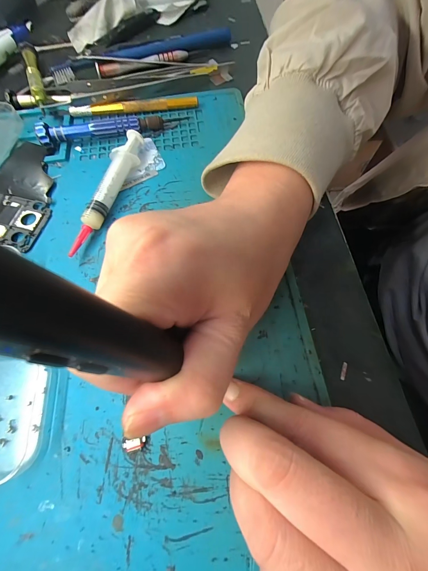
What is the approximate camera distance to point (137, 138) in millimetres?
209

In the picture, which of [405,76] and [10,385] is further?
[405,76]

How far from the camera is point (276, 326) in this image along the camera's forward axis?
0.158 m

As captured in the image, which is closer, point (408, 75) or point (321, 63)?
point (321, 63)

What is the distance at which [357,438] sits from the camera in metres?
0.100

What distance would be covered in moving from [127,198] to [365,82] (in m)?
0.173

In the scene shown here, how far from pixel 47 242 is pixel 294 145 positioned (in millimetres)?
177

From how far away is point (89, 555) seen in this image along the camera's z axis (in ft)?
0.388

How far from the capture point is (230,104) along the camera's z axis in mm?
236

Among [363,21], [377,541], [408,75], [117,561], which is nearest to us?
[377,541]

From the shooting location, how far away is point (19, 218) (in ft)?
0.623

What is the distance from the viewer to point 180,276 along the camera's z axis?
8.4 cm

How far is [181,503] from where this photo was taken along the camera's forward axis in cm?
12.5

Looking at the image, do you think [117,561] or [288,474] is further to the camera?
[117,561]

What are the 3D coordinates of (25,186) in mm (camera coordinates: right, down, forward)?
(-148, -78, 200)

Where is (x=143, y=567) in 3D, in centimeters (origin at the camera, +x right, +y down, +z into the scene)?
(-3.2, 12.9, 11.7)

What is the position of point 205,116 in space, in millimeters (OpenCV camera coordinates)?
(-8, -154, 234)

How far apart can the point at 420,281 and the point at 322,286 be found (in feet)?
0.579

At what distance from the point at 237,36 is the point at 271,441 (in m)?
0.375

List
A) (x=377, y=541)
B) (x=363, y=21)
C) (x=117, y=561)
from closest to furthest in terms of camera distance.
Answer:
(x=377, y=541) < (x=117, y=561) < (x=363, y=21)

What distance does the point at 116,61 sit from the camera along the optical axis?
252 mm

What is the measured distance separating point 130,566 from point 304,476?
0.101 meters

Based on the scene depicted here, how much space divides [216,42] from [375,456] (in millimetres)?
370
